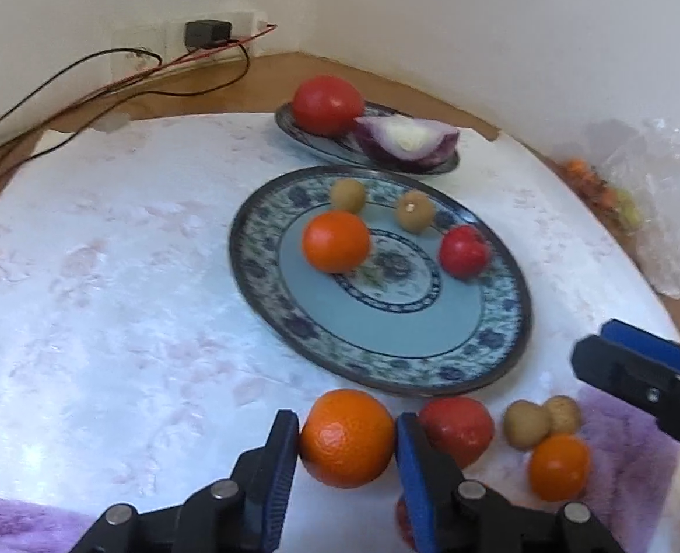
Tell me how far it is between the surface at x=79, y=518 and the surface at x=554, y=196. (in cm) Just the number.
47.6

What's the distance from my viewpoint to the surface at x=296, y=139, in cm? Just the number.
26.9

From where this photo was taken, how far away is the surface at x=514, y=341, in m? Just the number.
0.171

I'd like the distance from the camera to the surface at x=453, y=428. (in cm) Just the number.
11.6

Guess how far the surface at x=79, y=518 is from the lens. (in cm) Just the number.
8.3

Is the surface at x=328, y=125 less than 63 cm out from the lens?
yes

